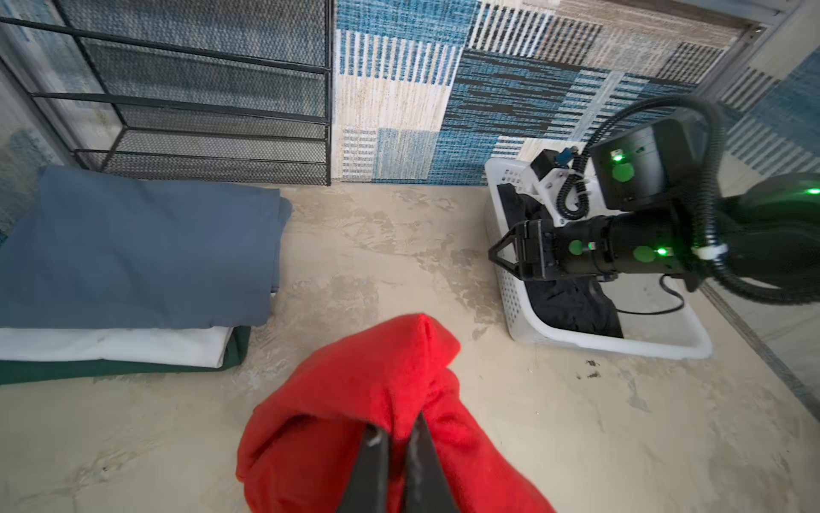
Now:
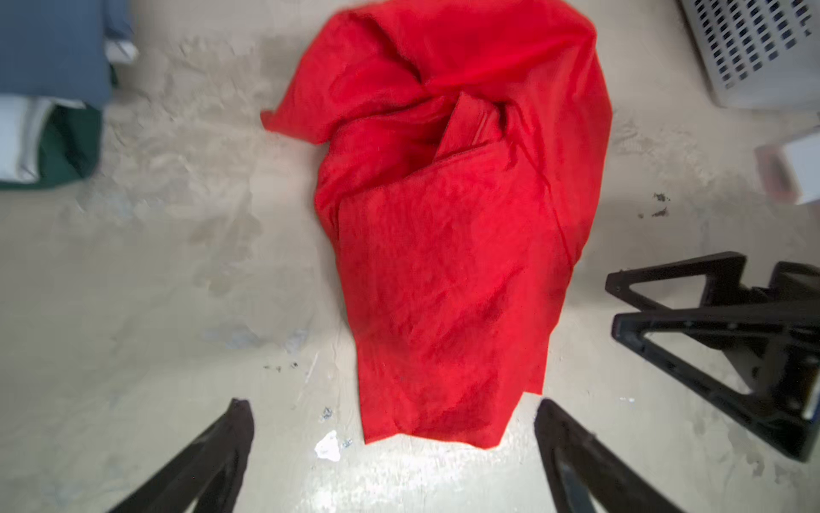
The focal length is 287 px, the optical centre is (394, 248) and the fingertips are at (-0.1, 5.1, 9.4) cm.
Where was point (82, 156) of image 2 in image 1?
[241, 351]
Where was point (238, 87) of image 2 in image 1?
[319, 306]
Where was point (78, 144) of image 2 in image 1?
[240, 344]
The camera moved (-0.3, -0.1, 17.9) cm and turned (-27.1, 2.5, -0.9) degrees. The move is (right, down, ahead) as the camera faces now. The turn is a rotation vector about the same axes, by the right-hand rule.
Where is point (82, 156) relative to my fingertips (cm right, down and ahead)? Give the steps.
Same point in image 1: (241, 351)
Lens distortion: small
With the camera's turn undone = (241, 351) rotated by (27.1, -2.5, 0.9) degrees = (232, 209)
Parallax in x = 232 - 82 = 150 px
Pixels from centre = 232 - 394 = -162 px
Depth = (focal length · move right - pixels from centre · move ahead) / parallax = (287 · (-0.3) - (-162) · 17.9) / 150 = (-86.1 - (-2899.8)) / 150 = 2813.7 / 150 = 18.8 cm
Right of the camera ≈ -20.5 cm
Down from the camera ≈ -5.6 cm
Offset = (right, down, depth) - fingertips = (-20.5, -5.6, 18.8) - (-0.1, 5.1, 9.4) = (-20.4, -10.7, 9.4) cm
Between the fingers? no
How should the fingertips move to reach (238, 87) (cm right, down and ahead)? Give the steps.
Same point in image 1: (319, 306)
Lens distortion: small, but non-square pixels can throw off triangulation
Depth ≈ 23.3 cm
Right of the camera ≈ -12.6 cm
Down from the camera ≈ -12.2 cm
Offset = (right, down, depth) - fingertips = (-12.6, -12.2, 23.3) - (-0.1, 5.1, 9.4) = (-12.5, -17.3, 13.9) cm
Between the fingers? no
